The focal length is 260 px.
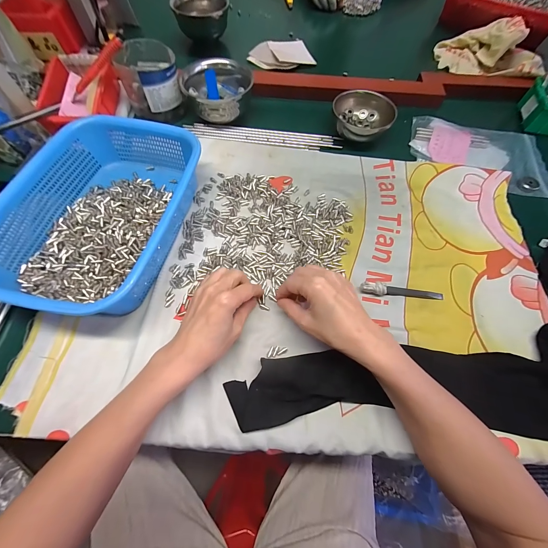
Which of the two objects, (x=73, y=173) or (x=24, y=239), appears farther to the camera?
(x=73, y=173)

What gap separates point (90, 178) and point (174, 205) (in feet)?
0.674

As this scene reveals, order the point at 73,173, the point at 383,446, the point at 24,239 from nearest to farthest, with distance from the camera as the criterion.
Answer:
the point at 383,446, the point at 24,239, the point at 73,173

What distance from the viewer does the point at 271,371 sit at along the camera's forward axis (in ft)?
0.954

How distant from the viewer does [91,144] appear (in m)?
0.391

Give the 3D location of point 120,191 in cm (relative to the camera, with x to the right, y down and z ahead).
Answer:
(-23.6, -12.7, 39.5)

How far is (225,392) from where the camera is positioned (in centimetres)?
28.2

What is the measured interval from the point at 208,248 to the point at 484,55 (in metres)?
0.732

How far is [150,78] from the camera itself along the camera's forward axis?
0.415 meters

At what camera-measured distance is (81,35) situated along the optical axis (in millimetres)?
551

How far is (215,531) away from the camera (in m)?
0.425

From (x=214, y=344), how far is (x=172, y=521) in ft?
1.254

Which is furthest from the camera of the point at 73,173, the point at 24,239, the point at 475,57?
the point at 475,57

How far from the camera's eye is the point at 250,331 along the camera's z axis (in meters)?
0.315

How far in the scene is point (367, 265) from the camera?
0.356m

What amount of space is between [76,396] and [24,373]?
0.232 feet

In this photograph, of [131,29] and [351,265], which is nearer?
[351,265]

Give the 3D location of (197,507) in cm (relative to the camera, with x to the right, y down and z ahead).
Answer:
(-13.3, 40.6, 44.4)

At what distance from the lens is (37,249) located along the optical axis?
0.347 metres

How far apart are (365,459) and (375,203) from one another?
1.497ft

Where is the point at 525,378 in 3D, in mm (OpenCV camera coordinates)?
(274, 114, 279)

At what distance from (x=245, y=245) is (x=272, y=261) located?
46mm

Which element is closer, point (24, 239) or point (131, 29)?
point (24, 239)
